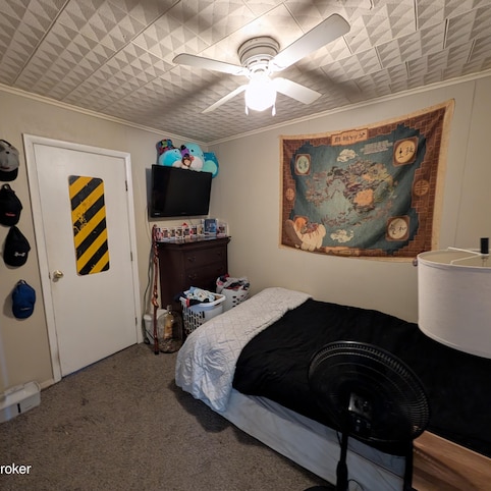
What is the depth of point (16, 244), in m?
1.818
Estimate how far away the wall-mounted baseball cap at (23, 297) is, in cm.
188.2
